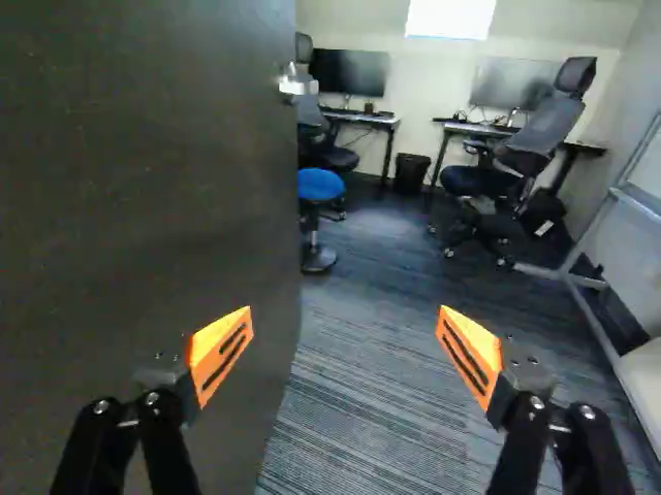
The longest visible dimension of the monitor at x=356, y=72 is 0.8 m.
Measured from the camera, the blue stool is 1.3 m away.
